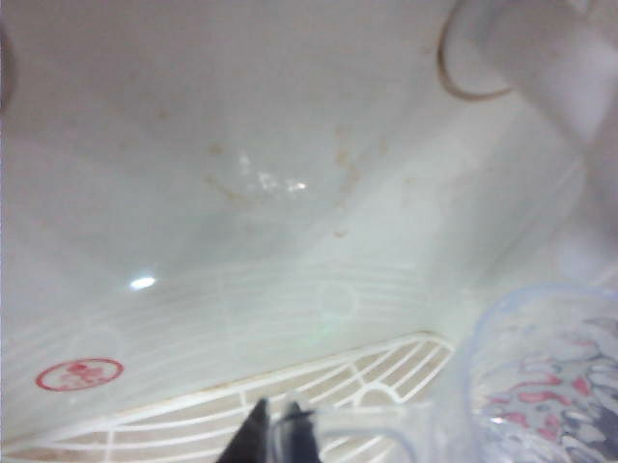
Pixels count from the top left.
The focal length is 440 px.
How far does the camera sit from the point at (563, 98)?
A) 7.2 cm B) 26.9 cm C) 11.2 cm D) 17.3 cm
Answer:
A)
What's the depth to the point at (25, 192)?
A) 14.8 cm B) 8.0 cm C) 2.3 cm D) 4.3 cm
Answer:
B)
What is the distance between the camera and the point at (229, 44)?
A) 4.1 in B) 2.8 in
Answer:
B)
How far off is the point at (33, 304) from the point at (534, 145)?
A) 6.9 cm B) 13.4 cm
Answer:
B)
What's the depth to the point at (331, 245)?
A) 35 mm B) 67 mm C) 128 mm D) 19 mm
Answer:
C)
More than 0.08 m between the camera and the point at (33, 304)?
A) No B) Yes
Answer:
B)
